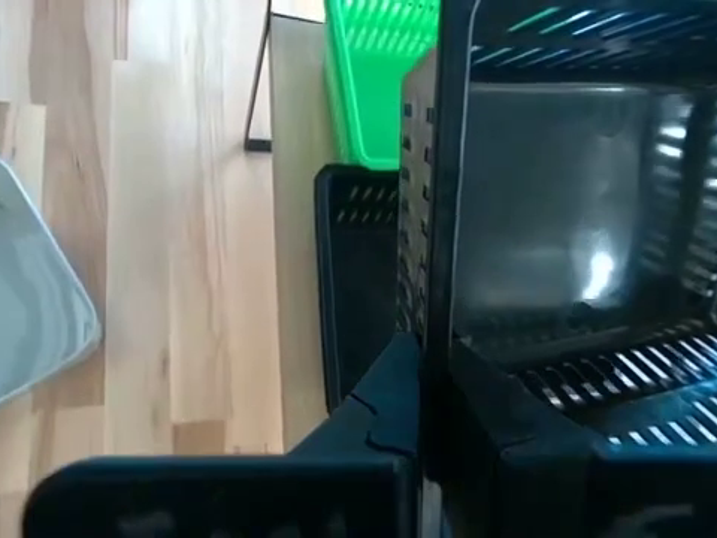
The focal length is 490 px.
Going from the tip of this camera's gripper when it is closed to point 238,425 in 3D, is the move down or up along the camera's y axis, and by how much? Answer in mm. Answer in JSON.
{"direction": "down", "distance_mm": 101}

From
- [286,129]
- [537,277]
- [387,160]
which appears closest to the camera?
[537,277]

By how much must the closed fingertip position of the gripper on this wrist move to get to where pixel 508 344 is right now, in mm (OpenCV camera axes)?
(52, 15, 107)

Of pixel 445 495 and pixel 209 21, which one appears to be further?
pixel 209 21

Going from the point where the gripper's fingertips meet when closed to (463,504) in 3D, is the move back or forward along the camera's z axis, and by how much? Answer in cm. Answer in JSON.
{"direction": "back", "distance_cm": 3.2}

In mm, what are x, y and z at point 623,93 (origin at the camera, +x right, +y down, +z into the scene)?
(111, -73, 197)

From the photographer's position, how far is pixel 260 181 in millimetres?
425

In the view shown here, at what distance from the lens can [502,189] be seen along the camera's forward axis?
0.196 meters

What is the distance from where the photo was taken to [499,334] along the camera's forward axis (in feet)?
0.701

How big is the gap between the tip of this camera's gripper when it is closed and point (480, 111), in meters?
0.113

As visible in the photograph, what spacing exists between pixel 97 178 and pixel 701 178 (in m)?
0.398

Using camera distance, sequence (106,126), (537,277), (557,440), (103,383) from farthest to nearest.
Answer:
(106,126) → (103,383) → (537,277) → (557,440)

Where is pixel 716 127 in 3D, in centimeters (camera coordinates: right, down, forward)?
(16.1, -6.4, 21.0)

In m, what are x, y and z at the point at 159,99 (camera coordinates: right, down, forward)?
(-0.166, -0.142, 0.412)

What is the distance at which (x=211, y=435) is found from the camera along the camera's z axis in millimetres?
369

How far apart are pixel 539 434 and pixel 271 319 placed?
0.353 m

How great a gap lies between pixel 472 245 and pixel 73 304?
301 millimetres

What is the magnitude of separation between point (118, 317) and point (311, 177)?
19.5 cm

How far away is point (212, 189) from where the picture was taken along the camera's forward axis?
0.410m

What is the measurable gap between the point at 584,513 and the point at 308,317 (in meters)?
0.225

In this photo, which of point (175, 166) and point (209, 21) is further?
point (209, 21)

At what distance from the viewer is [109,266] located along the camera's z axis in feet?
1.220

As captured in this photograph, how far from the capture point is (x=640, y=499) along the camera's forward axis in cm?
3.5

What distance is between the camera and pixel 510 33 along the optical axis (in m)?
0.143

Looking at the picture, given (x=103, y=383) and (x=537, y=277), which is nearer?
(x=537, y=277)

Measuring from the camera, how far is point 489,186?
0.637 feet

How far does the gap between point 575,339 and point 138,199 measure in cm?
33.3
